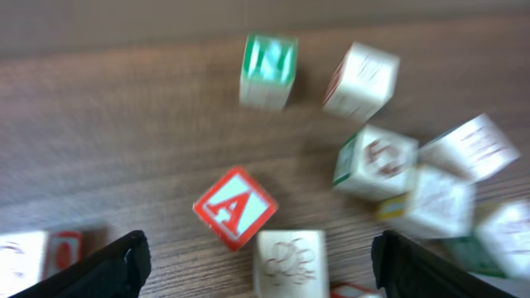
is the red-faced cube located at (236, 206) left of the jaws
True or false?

True.

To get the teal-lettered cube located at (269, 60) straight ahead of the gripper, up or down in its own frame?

Up.

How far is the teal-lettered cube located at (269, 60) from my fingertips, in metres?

0.112 m.

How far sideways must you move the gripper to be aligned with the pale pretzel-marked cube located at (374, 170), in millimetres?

Right by 59 mm.

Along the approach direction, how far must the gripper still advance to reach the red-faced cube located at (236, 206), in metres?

0.034 m.

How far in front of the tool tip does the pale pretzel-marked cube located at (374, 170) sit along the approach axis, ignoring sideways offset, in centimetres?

5.4 cm.

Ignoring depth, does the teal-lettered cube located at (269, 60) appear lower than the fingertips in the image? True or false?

False.

